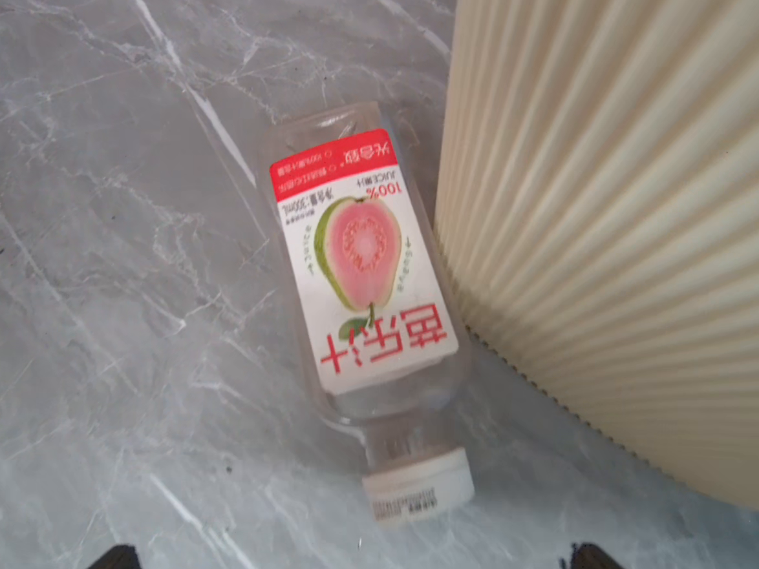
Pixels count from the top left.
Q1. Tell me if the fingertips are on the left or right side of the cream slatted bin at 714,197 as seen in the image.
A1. left

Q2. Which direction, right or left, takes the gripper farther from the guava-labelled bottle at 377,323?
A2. left

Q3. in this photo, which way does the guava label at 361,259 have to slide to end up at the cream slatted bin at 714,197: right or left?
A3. right

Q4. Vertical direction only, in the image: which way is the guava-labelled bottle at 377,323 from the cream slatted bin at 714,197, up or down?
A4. down

